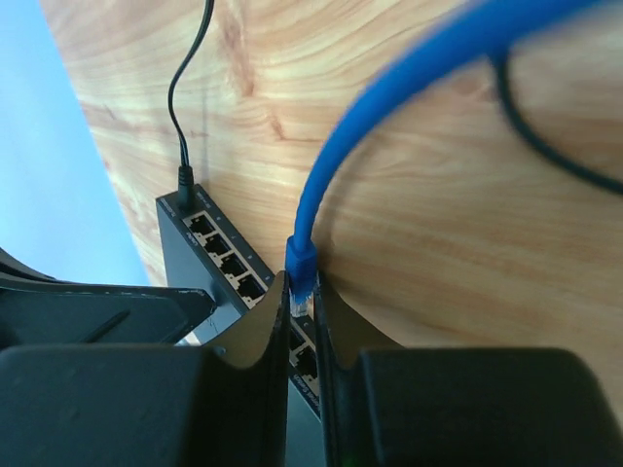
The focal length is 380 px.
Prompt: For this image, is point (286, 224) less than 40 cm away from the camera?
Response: yes

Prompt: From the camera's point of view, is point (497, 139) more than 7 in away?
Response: no

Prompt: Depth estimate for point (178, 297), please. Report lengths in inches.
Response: 6.7 in

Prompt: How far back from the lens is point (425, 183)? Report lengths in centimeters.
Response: 9.3 cm

